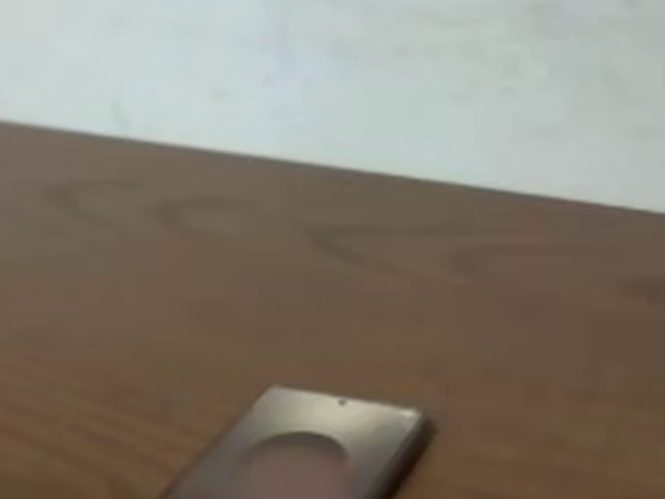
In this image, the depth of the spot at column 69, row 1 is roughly 29.8in.
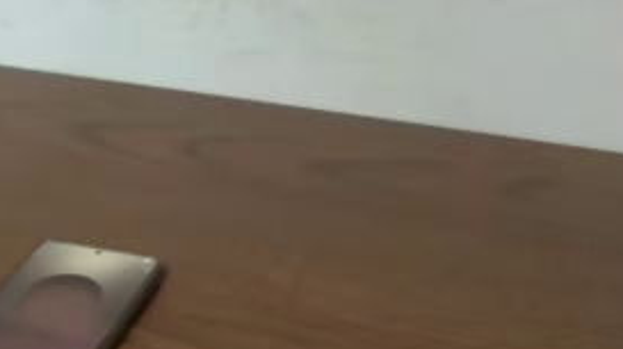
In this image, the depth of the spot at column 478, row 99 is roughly 23.5in.
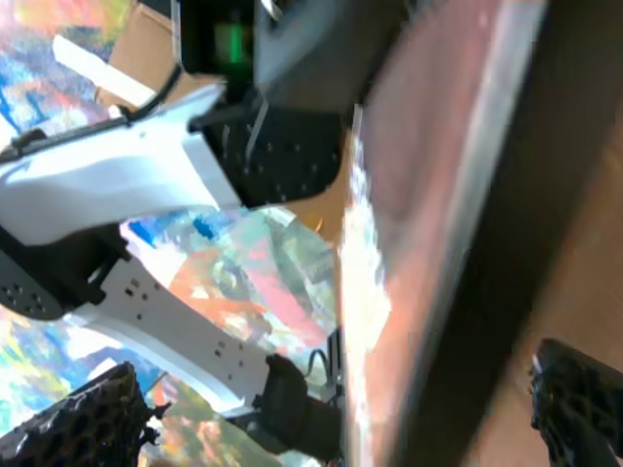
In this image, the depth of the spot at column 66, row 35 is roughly 33.9in.
